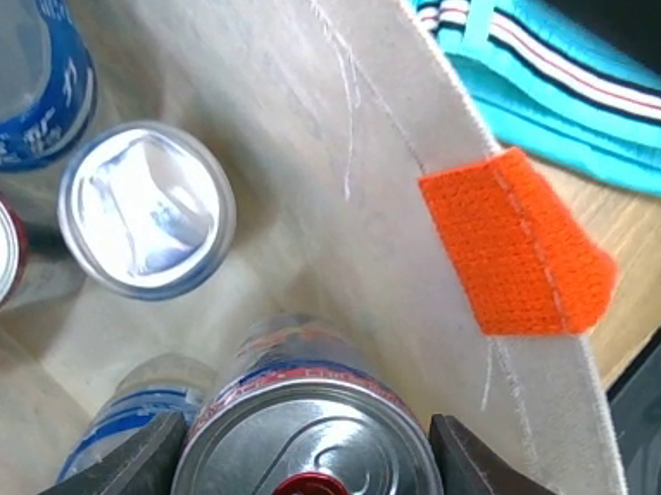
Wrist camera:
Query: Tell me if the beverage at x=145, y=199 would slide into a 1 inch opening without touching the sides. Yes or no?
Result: no
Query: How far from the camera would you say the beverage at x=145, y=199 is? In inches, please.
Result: about 8.2 inches
